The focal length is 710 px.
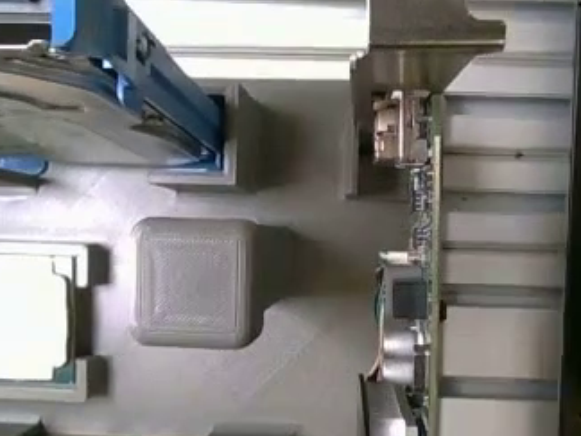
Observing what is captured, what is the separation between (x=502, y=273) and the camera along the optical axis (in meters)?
0.294

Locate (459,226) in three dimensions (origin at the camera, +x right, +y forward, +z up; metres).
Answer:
(0.072, 0.297, -0.004)

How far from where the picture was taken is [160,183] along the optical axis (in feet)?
0.877

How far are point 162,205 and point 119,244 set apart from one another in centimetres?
2.5

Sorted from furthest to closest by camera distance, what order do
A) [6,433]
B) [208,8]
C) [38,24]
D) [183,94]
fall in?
[208,8], [6,433], [183,94], [38,24]

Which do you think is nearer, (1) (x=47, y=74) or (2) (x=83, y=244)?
(1) (x=47, y=74)

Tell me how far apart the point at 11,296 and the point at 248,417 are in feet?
0.359

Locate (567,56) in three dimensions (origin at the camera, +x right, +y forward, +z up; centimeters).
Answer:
(11.6, 29.4, 6.8)

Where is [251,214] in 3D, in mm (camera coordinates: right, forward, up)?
(-16, 300, 1)

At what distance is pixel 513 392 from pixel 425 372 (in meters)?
0.163

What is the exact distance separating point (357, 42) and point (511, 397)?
0.165m

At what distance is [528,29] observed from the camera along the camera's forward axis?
0.973ft

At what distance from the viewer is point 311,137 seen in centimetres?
29.9

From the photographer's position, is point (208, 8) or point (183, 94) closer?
point (183, 94)

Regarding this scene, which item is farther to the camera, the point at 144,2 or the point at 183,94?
the point at 144,2

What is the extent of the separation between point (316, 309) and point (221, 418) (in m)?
0.062

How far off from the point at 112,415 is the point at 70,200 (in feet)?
0.309

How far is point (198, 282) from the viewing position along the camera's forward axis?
0.157 metres

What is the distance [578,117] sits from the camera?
273 mm

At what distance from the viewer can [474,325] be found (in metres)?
0.294

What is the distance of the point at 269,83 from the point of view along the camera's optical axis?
302mm

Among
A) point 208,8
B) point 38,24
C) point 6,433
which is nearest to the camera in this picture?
point 38,24

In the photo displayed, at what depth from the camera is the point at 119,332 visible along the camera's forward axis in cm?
30.6
